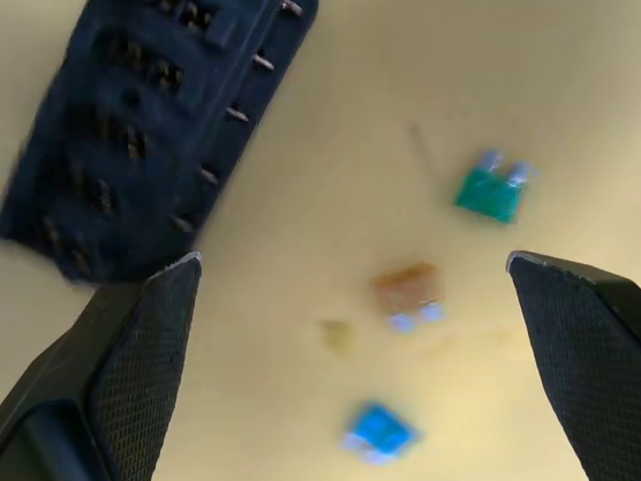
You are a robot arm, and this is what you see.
How far does the green fuse near (494, 188) lie from the point of view of this shot?
[A] 12.6 cm
[B] 3.1 cm
[C] 7.9 cm
[D] 5.0 cm
-> [A]
How far does the point at (66, 112) lie from the point of view of this shot?
[A] 4.9 cm
[B] 9.3 cm
-> [B]
How far does the orange fuse near (407, 290) lie from the point of view of this shot?
[A] 6.8 cm
[B] 13.1 cm
[C] 3.6 cm
-> [B]
